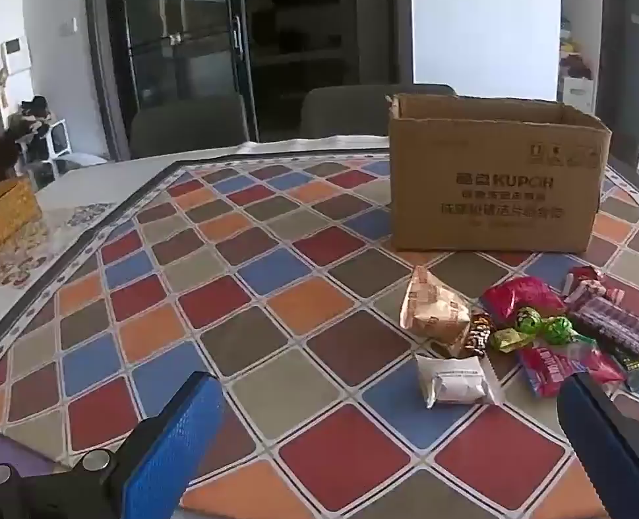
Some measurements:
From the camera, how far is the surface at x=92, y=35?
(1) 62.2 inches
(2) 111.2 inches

(1)

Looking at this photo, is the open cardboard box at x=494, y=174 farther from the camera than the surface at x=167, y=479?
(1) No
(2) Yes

(2)

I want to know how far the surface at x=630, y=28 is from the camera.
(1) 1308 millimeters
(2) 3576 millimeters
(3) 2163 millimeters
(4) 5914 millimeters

(3)

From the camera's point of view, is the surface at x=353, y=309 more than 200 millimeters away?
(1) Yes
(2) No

(1)

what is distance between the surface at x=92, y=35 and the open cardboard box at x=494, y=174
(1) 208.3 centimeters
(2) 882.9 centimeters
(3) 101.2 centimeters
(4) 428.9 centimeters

(1)

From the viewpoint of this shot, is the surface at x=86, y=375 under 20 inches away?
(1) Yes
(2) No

(1)

